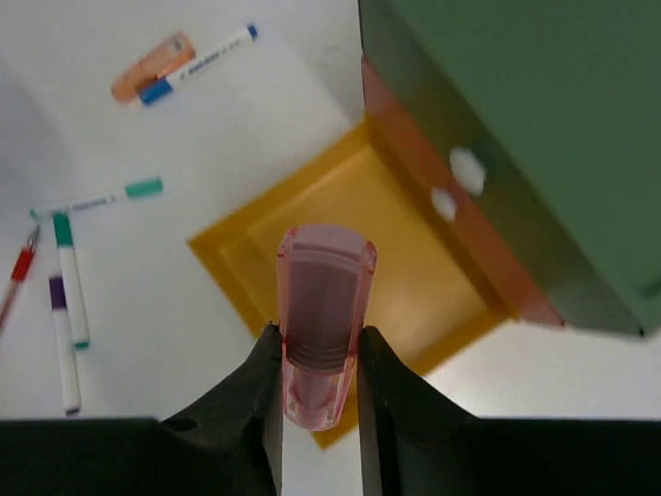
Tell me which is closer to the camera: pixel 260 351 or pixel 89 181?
pixel 260 351

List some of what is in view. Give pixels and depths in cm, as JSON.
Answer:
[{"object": "orange-red drawer", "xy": [501, 268], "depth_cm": 27.0}, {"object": "green drawer", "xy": [536, 109], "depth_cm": 17.9}, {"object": "open yellow drawer", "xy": [412, 280], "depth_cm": 38.8}]

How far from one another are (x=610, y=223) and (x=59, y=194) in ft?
1.434

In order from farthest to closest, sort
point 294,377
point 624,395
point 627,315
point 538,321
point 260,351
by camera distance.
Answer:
point 624,395 → point 538,321 → point 627,315 → point 294,377 → point 260,351

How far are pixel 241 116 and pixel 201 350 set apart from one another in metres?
0.210

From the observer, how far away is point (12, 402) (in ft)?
1.323

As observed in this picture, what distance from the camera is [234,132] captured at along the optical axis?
0.421 meters

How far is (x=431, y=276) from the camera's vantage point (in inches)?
15.23

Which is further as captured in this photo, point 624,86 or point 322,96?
point 322,96

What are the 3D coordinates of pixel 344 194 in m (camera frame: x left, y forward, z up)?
(-0.011, 0.401, 0.046)

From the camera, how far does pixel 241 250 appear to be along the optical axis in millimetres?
404

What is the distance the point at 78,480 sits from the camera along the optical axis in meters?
0.031

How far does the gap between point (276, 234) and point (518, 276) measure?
21.4 centimetres

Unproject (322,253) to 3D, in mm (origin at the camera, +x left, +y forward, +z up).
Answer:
(2, 120, -1)

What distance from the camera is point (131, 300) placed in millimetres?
407

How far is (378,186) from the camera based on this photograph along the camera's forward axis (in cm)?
40.0

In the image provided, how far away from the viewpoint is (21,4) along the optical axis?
456mm

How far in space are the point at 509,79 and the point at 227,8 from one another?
1.121 ft
